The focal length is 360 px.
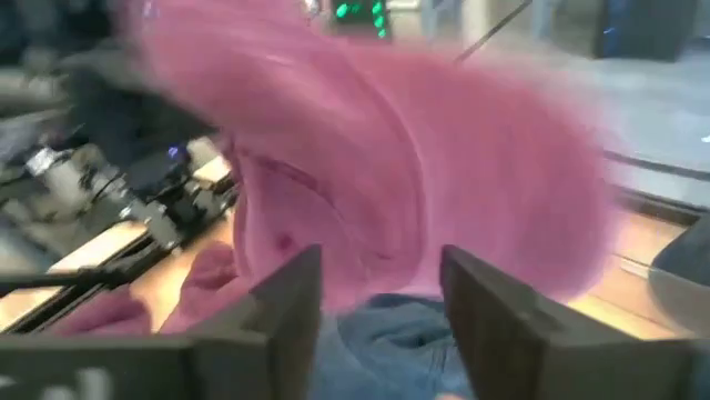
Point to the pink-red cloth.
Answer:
[422,167]

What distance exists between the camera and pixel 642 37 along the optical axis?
2.295 m

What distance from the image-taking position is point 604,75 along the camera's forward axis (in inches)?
91.00

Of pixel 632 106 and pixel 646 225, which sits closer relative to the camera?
pixel 646 225

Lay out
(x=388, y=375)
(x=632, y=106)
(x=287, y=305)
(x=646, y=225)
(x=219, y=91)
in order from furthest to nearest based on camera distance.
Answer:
1. (x=632, y=106)
2. (x=646, y=225)
3. (x=388, y=375)
4. (x=219, y=91)
5. (x=287, y=305)

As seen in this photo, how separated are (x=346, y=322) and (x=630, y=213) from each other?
0.391 metres

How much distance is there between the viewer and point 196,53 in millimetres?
123

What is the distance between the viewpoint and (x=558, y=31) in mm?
2903

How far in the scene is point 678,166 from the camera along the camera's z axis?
1.614 m

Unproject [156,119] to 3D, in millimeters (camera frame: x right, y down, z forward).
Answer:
(-109, -45, 201)

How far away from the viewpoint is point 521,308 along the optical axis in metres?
0.068

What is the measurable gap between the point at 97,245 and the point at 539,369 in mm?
809

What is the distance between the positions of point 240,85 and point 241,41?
0.014 meters

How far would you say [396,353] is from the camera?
352 millimetres

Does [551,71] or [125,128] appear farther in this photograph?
[551,71]

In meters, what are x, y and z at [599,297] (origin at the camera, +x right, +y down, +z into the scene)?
(0.269, 0.105, 0.392)

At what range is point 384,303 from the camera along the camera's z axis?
414 millimetres
